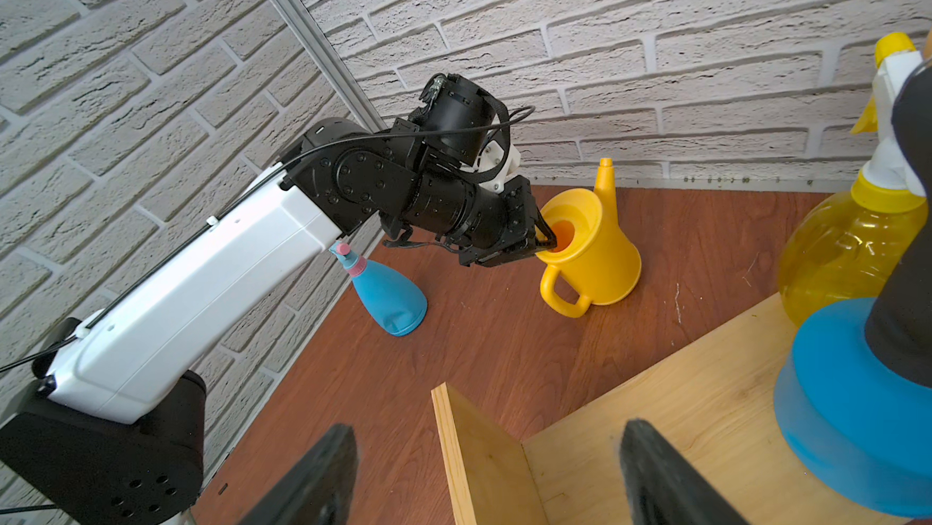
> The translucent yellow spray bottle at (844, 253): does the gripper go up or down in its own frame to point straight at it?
down
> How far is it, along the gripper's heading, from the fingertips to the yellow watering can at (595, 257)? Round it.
30cm
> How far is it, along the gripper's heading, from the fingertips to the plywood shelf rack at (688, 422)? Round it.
15cm
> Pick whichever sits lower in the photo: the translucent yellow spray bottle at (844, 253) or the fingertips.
the fingertips
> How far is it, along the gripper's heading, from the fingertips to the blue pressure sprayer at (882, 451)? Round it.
5cm
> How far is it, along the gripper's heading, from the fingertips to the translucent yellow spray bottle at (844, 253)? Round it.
15cm
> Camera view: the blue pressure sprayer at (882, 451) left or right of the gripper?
right
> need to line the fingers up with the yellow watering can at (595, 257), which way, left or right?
right
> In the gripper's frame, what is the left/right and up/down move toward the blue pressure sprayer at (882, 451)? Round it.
right by 19cm; down by 8cm
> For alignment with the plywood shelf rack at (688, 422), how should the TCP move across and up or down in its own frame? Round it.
right by 17cm; down by 18cm
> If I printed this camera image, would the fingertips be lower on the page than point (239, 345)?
yes
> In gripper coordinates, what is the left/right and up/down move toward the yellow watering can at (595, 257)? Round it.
right by 12cm; down by 12cm
